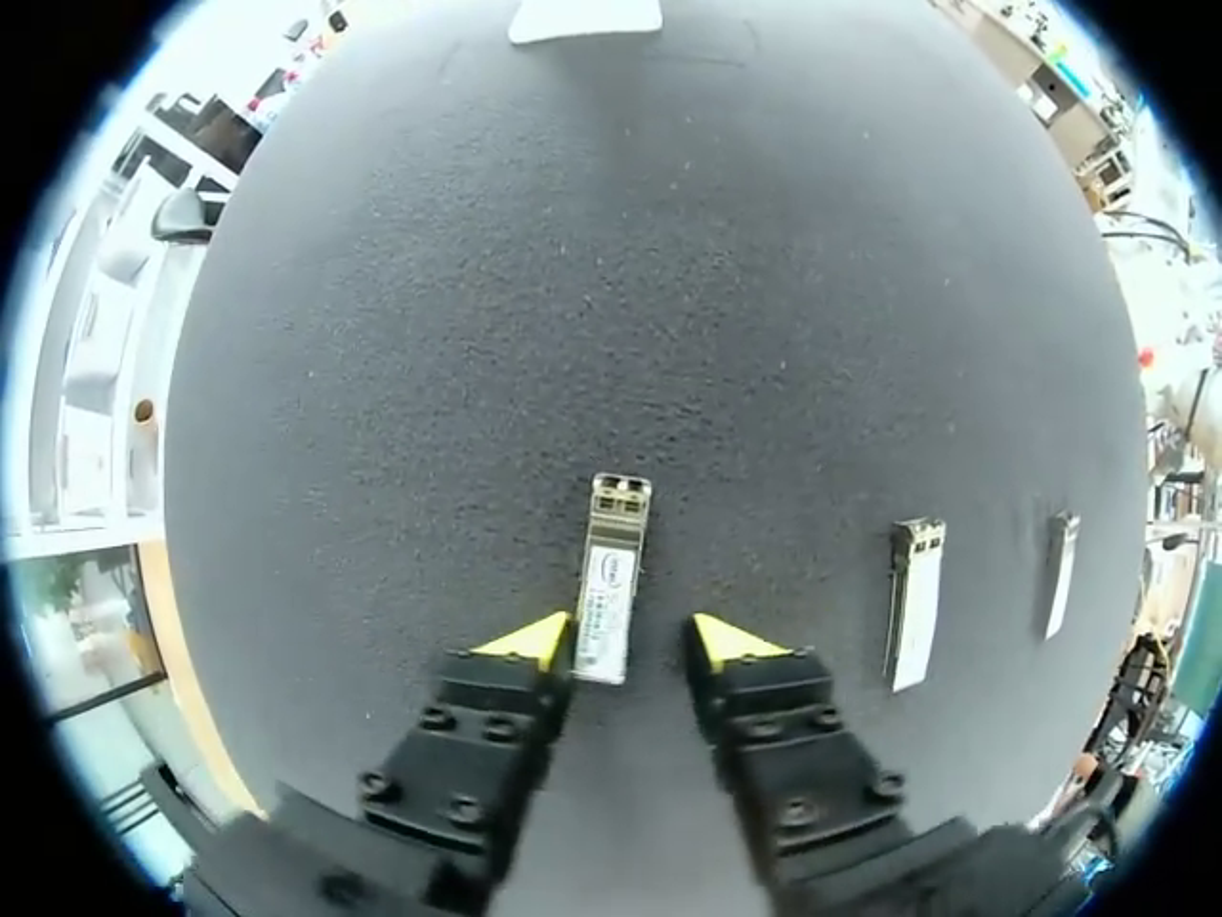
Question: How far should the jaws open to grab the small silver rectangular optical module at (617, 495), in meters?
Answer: 0.013 meters

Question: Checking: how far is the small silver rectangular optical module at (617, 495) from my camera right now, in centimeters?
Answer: 9.7 centimeters

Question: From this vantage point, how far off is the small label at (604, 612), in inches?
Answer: 3.8 inches

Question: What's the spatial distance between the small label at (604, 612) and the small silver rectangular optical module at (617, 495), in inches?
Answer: 1.2 inches

